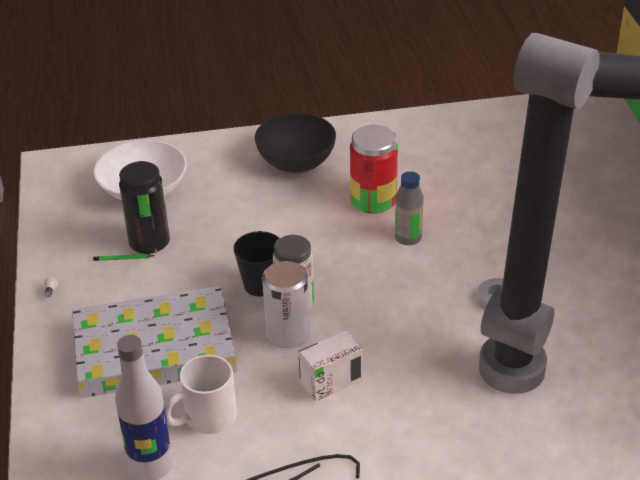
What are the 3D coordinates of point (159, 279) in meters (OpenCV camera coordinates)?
(-0.256, 0.063, 1.890)

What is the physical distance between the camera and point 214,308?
1783 mm

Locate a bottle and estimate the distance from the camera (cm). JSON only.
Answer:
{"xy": [141, 414], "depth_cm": 149.6}

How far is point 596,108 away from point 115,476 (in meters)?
1.168

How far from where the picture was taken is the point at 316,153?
2.130 meters

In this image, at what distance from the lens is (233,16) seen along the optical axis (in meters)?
3.917

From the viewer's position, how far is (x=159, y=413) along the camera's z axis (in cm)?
151.7

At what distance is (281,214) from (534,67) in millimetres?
709

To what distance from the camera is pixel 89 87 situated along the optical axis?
3.606 meters

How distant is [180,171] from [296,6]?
2.018 metres

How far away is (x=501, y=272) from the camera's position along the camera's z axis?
1884 millimetres

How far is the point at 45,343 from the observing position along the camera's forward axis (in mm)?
1785

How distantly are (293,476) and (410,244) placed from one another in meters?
0.506

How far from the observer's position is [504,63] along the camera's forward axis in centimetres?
365.8

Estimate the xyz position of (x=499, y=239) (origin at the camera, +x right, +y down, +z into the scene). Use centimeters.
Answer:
(29.5, -0.1, 194.6)

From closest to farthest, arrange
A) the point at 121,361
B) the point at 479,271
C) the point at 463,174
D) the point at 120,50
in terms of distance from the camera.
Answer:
1. the point at 121,361
2. the point at 479,271
3. the point at 463,174
4. the point at 120,50

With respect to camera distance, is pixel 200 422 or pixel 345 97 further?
pixel 345 97

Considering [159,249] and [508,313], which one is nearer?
[508,313]
